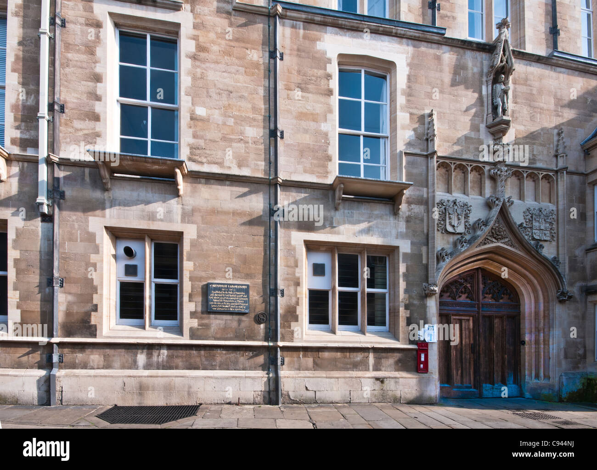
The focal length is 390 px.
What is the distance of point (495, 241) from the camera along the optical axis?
31.9 feet

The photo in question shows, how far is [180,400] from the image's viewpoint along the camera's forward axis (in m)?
7.82

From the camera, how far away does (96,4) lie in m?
8.29

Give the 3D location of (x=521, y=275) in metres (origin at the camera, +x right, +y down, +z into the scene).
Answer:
(5.86, 1.07, 10.18)

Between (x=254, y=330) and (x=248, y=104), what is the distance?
506 cm

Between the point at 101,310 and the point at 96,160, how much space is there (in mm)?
3018

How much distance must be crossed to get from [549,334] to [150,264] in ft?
32.6

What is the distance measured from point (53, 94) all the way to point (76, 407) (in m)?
6.25

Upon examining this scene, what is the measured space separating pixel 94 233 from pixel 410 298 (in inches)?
279

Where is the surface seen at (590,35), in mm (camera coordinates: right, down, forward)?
(8593, -5875, 11430)

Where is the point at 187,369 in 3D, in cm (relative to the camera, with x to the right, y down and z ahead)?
(-229, 278, 803)

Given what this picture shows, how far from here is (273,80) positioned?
8961 millimetres

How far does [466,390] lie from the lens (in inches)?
384

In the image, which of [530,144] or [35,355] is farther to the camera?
[530,144]

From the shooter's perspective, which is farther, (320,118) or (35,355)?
(320,118)

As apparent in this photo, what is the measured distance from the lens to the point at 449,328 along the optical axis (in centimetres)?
982

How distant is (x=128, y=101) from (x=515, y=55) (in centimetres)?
988

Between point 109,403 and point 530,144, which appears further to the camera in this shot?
point 530,144

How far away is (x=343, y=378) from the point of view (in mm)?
8484

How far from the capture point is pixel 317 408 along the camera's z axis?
797 centimetres

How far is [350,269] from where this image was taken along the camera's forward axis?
9.34 m
